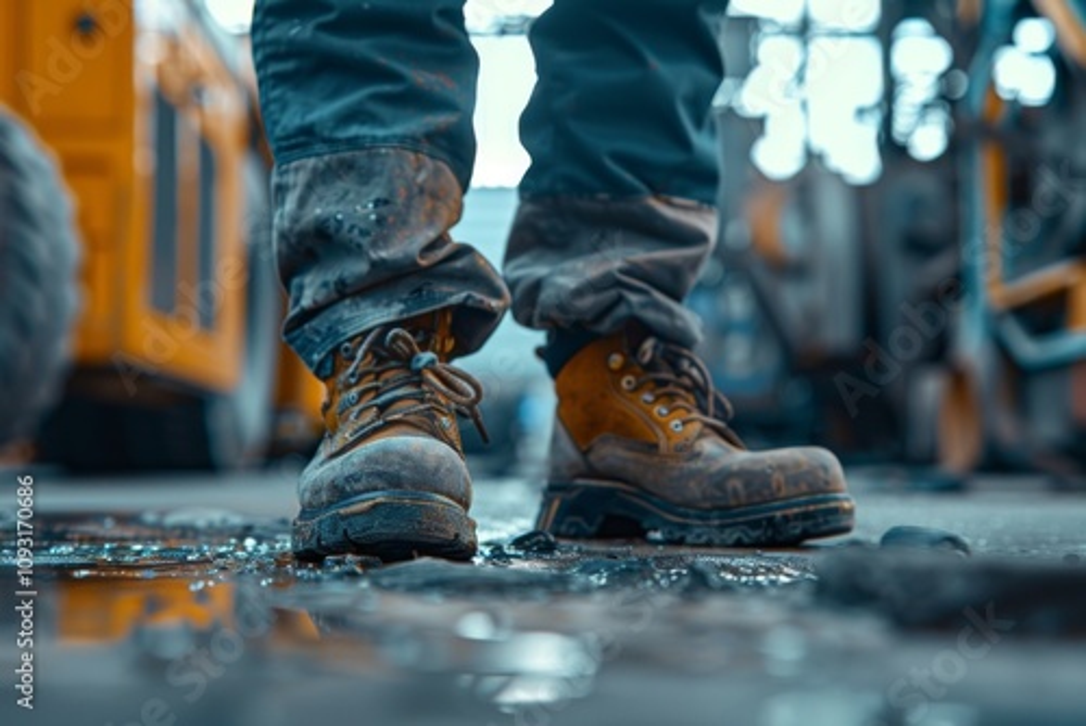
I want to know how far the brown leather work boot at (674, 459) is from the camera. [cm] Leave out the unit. 167.5
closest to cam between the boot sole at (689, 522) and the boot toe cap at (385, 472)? boot toe cap
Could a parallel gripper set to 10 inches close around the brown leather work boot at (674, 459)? Yep
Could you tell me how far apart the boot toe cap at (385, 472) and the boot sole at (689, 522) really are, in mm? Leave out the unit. 325
